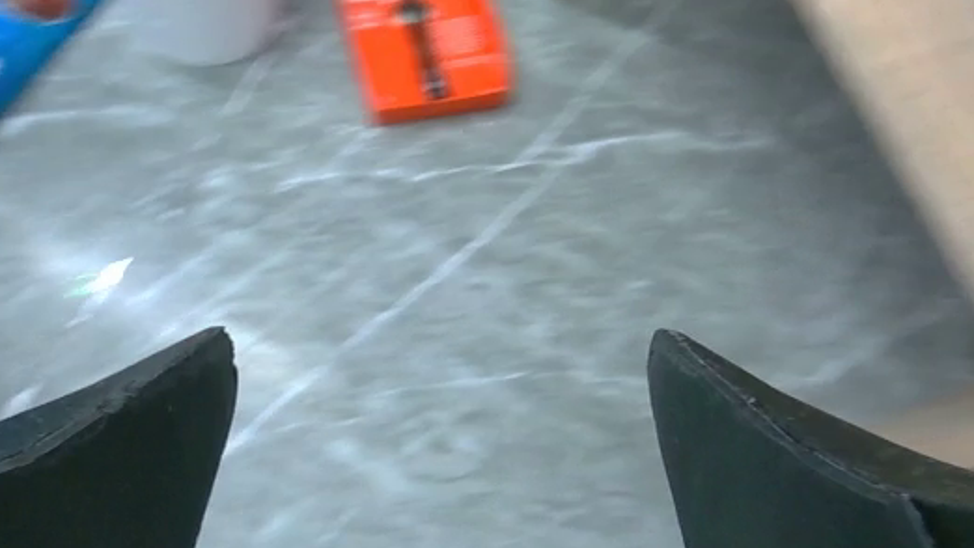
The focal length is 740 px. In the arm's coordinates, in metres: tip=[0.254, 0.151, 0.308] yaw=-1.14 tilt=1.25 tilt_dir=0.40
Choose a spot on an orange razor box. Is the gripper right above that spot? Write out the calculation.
Orange razor box: at (420, 19)
Where the gripper would land: (412, 476)
Error right in the image: about -0.006 m
Error up in the image: about 0.315 m
Image right, in the arm's axes = (cos(yaw), sin(yaw)) = (cos(-1.14), sin(-1.14)) = (0.418, -0.909)
Image up, in the arm's axes = (-sin(yaw), cos(yaw)) = (0.909, 0.418)
Move = error right * image right + error up * image up = -0.006 * (0.418, -0.909) + 0.315 * (0.909, 0.418) = (0.284, 0.137) m
Target = tip + move = (0.254, 0.151) + (0.284, 0.137) = (0.538, 0.288) m
Length of the move = sqrt(0.284^2 + 0.137^2) = 0.315 m
Lined up (within 0.02 m)? 0.315 >= 0.02, so no
